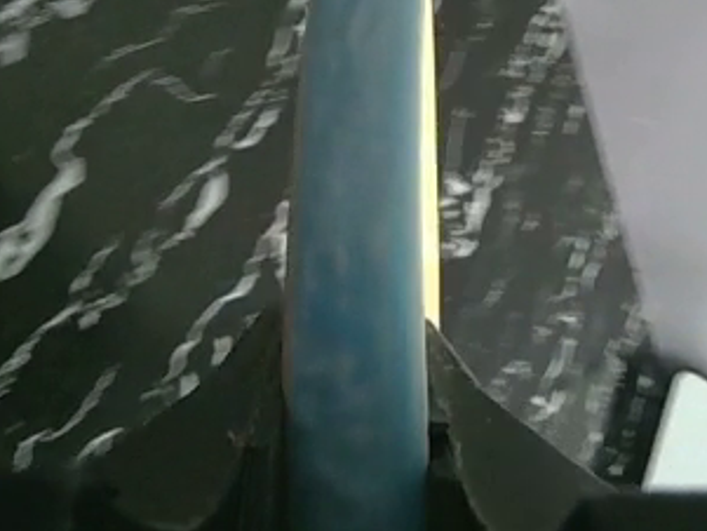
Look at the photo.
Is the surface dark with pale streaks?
Yes, it is.
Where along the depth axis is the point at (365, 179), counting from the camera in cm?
10.4 cm
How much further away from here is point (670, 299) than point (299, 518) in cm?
77.2 cm
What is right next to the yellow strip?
The yellow strip runs along the right side of a long blue object.
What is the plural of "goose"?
Geese.
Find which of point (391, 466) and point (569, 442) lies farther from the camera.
Point (569, 442)
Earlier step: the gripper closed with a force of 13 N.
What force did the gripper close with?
The gripper closed with a force of 13 N.
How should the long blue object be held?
Grip it gently but firmly from both sides and keep it steady while moving.
